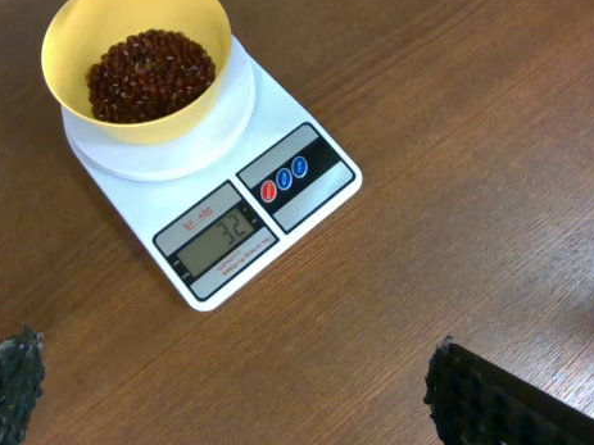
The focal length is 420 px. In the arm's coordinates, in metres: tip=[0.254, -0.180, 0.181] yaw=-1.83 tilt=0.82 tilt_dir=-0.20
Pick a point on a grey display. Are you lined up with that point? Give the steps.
Grey display: at (222, 237)
Spot straight below the gripper: (258, 369)
Gap right in the picture ~ -0.023 m
Gap up in the picture ~ 0.084 m
Picture right, in the arm's axes = (cos(yaw), sin(yaw)) = (cos(-1.83), sin(-1.83)) = (-0.256, -0.967)
Picture up, in the arm's axes = (-sin(yaw), cos(yaw)) = (0.967, -0.256)
Move = gap right * picture right + gap up * picture up = -0.023 * (-0.256, -0.967) + 0.084 * (0.967, -0.256) = (0.087, 0.001) m
Goal = tip + move = (0.254, -0.180) + (0.087, 0.001) = (0.341, -0.179) m
Length of the move = sqrt(0.087**2 + 0.001**2) = 0.087 m
Lined up (within 0.02 m)? 0.087 >= 0.02, so no
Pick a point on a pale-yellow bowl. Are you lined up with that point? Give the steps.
Pale-yellow bowl: at (110, 10)
Spot straight below the gripper: (258, 369)
Gap right in the picture ~ -0.100 m
Gap up in the picture ~ 0.233 m
Picture right, in the arm's axes = (cos(yaw), sin(yaw)) = (cos(-1.83), sin(-1.83)) = (-0.256, -0.967)
Picture up, in the arm's axes = (-sin(yaw), cos(yaw)) = (0.967, -0.256)
Move = gap right * picture right + gap up * picture up = -0.100 * (-0.256, -0.967) + 0.233 * (0.967, -0.256) = (0.251, 0.037) m
Goal = tip + move = (0.254, -0.180) + (0.251, 0.037) = (0.505, -0.143) m
Length of the move = sqrt(0.251**2 + 0.037**2) = 0.254 m
Lined up (within 0.02 m)? 0.254 >= 0.02, so no
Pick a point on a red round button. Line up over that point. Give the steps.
Red round button: at (268, 187)
Spot straight below the gripper: (258, 369)
Gap right in the picture ~ 0.009 m
Gap up in the picture ~ 0.119 m
Picture right, in the arm's axes = (cos(yaw), sin(yaw)) = (cos(-1.83), sin(-1.83)) = (-0.256, -0.967)
Picture up, in the arm's axes = (-sin(yaw), cos(yaw)) = (0.967, -0.256)
Move = gap right * picture right + gap up * picture up = 0.009 * (-0.256, -0.967) + 0.119 * (0.967, -0.256) = (0.113, -0.039) m
Goal = tip + move = (0.254, -0.180) + (0.113, -0.039) = (0.367, -0.219) m
Length of the move = sqrt(0.113**2 + (-0.039)**2) = 0.120 m
Lined up before the move (within 0.02 m)? 0.120 >= 0.02, so no
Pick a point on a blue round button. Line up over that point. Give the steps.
Blue round button: at (299, 162)
Spot straight below the gripper: (258, 369)
Gap right in the picture ~ 0.031 m
Gap up in the picture ~ 0.138 m
Picture right, in the arm's axes = (cos(yaw), sin(yaw)) = (cos(-1.83), sin(-1.83)) = (-0.256, -0.967)
Picture up, in the arm's axes = (-sin(yaw), cos(yaw)) = (0.967, -0.256)
Move = gap right * picture right + gap up * picture up = 0.031 * (-0.256, -0.967) + 0.138 * (0.967, -0.256) = (0.126, -0.065) m
Goal = tip + move = (0.254, -0.180) + (0.126, -0.065) = (0.380, -0.245) m
Length of the move = sqrt(0.126**2 + (-0.065)**2) = 0.142 m
Lined up before the move (within 0.02 m)? 0.142 >= 0.02, so no
